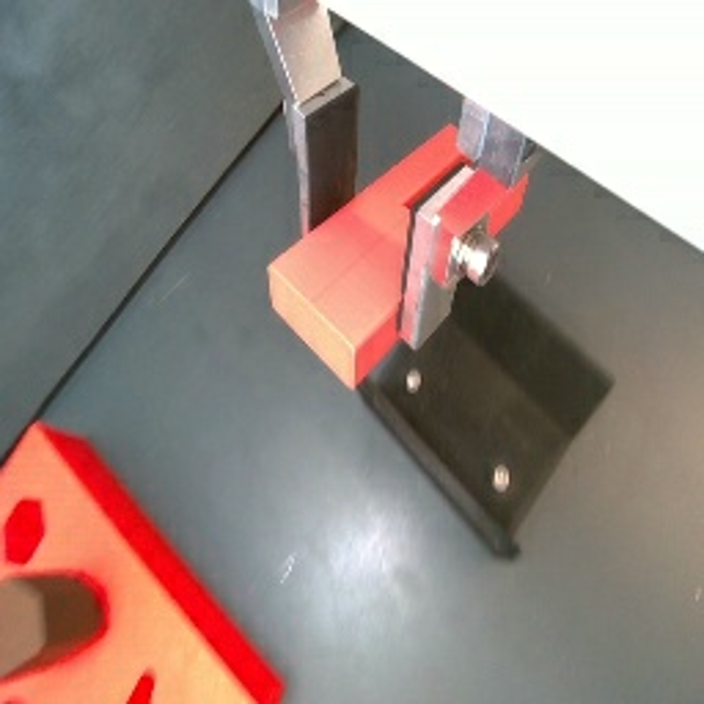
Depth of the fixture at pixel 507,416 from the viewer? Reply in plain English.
That's 29.2 cm.
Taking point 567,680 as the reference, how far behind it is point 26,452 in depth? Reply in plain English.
Roughly 5.8 cm farther from the camera.
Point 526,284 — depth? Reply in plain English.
31.8 cm, roughly.
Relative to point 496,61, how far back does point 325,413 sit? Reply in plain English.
Close to 25.3 cm.
